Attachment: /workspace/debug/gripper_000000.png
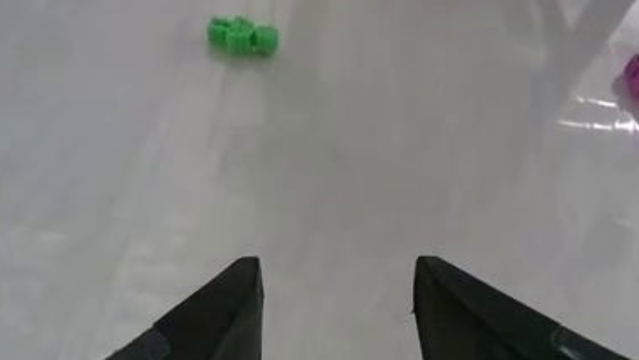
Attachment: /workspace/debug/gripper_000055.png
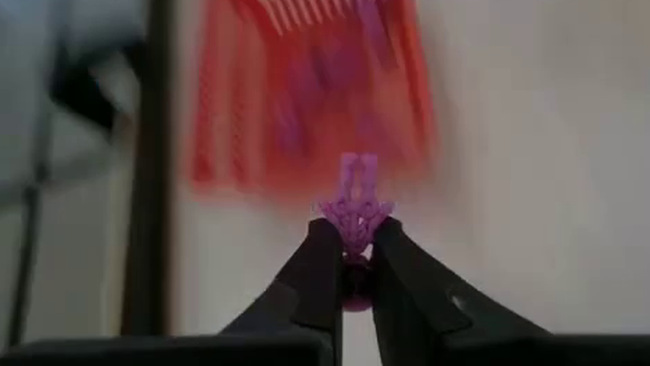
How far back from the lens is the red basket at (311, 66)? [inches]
roughly 10.2 in

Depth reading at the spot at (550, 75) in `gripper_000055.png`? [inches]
roughly 8.0 in

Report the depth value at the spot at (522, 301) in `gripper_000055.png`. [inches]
roughly 7.0 in

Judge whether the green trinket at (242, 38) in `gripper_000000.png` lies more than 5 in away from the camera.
yes

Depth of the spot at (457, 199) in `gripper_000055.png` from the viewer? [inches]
roughly 7.9 in

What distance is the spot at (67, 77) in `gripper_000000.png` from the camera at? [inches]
roughly 9.1 in

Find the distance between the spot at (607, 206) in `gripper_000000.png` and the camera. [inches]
roughly 9.7 in

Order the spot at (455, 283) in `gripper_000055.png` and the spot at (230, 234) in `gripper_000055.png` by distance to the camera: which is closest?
the spot at (455, 283) in `gripper_000055.png`

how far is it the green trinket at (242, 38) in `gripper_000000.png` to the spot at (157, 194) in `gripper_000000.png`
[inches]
roughly 3.8 in

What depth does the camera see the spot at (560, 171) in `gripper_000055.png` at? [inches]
roughly 7.4 in

